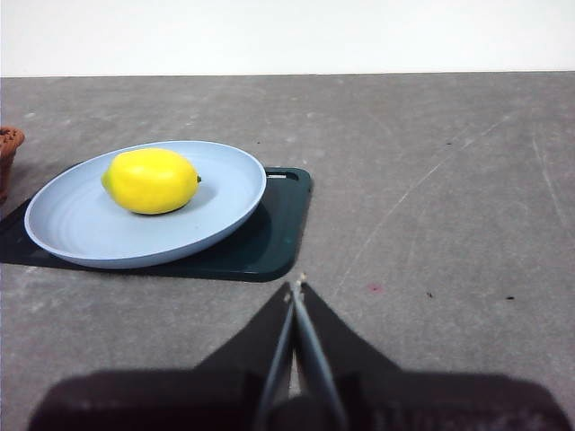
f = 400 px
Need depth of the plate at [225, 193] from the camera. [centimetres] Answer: Somewhere near 37.8 cm.
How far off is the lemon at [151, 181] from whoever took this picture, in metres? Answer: I'd say 0.330 m.
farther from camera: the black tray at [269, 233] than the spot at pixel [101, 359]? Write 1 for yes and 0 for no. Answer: 1
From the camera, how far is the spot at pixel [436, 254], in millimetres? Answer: 314 mm.
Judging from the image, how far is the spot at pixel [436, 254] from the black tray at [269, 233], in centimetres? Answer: I get 13.3 cm.
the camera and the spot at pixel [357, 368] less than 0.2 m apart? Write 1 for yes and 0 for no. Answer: 1
